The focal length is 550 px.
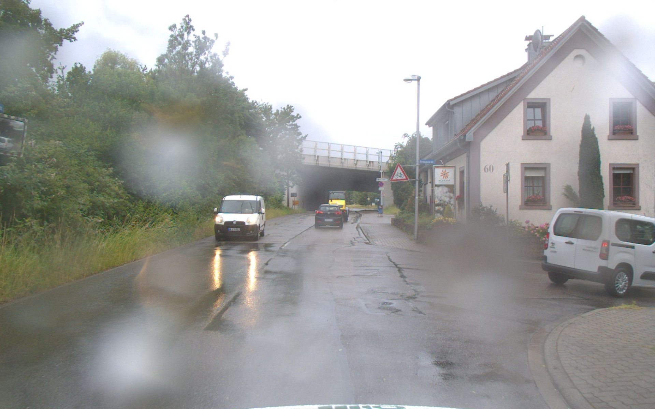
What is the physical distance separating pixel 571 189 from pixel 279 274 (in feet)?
52.1

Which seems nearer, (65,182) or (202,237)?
(65,182)

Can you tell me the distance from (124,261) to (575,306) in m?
9.92

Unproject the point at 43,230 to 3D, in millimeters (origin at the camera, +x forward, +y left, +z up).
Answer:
(10177, 5339, -523)

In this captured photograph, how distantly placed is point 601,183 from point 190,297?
18623 mm

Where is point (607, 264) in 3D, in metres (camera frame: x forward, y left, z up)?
(11.69, -5.81, -1.28)

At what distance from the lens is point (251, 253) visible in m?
21.8

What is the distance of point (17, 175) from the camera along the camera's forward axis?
33.6 feet

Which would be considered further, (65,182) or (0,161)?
(65,182)

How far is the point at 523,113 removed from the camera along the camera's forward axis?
2332 centimetres

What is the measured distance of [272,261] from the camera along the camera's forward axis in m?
13.8

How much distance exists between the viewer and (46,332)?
33.4 ft

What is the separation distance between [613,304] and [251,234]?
14161 mm

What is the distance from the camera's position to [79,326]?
1171 cm

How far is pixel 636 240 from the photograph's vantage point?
12.1 metres

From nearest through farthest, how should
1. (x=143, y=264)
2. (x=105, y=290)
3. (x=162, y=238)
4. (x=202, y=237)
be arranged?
1. (x=105, y=290)
2. (x=143, y=264)
3. (x=162, y=238)
4. (x=202, y=237)

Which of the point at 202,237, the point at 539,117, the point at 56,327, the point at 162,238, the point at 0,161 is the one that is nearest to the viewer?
the point at 0,161

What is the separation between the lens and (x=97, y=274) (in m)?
11.6

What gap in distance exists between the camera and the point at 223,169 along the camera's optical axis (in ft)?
135

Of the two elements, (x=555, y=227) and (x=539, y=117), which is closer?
(x=555, y=227)

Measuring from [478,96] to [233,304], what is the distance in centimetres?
2164

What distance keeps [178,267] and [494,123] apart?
15.5 metres

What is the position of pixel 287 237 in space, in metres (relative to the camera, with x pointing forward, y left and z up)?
(23.97, 1.98, -1.49)
